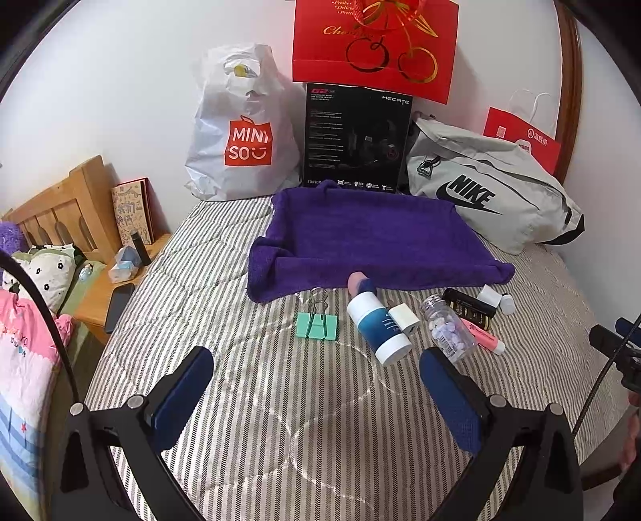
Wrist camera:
**Distance from camera: which is greater, the spot at <392, 441> or the spot at <446, 171>?
[1] the spot at <446, 171>
[2] the spot at <392, 441>**
[1] the spot at <446, 171>

**Distance from camera: which is greater, the spot at <254, 256> or the spot at <132, 127>?
[1] the spot at <254, 256>
[2] the spot at <132, 127>**
[2] the spot at <132, 127>

**Distance from camera: which is greater, the spot at <197, 136> or the spot at <298, 456>?
[1] the spot at <298, 456>
[2] the spot at <197, 136>**
[2] the spot at <197, 136>

**Please determine how far apart the spot at <392, 441> and the spot at <254, 256> are.
[1] 24 centimetres
[2] 12 centimetres**
[1] 24 centimetres

**What is the Euclidean distance between the spot at <298, 456> and the spot at <132, 127>?
[1] 119 centimetres
[2] 170 centimetres
[3] 83 centimetres**
[3] 83 centimetres

**The spot at <197, 136> is how far from the spot at <299, 291>?
[1] 36 centimetres
[2] 24 centimetres**
[1] 36 centimetres

**How much distance separates the camera from the spot at <299, 291>?
[1] 14 centimetres
[2] 20 centimetres
[3] 45 centimetres
[4] 30 centimetres**
[4] 30 centimetres

